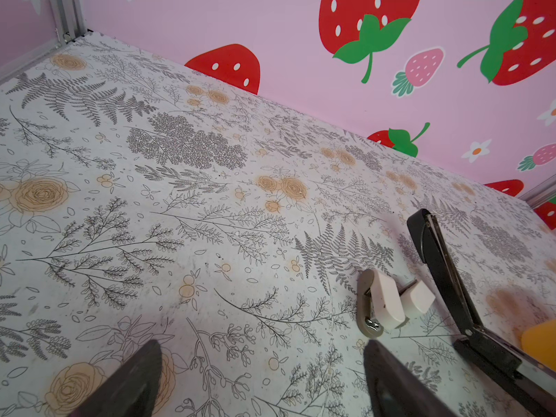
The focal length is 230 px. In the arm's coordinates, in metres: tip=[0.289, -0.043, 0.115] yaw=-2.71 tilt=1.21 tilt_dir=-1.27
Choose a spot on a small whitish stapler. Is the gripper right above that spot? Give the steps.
Small whitish stapler: pixel (386, 307)
Where the gripper would land: (215, 394)
Gap right in the picture ~ 0.145 m
Gap up in the picture ~ 0.060 m
Picture right, in the arm's axes = (cos(yaw), sin(yaw)) = (cos(-2.71), sin(-2.71)) = (-0.908, -0.418)
Picture up, in the arm's axes = (-sin(yaw), cos(yaw)) = (0.418, -0.908)
Move = gap right * picture right + gap up * picture up = 0.145 * (-0.908, -0.418) + 0.060 * (0.418, -0.908) = (-0.107, -0.115) m
Goal = tip + move = (0.289, -0.043) + (-0.107, -0.115) = (0.182, -0.158) m
Length of the move = sqrt((-0.107)**2 + (-0.115)**2) = 0.157 m
Lined up (within 0.02 m)? 0.157 >= 0.02, so no
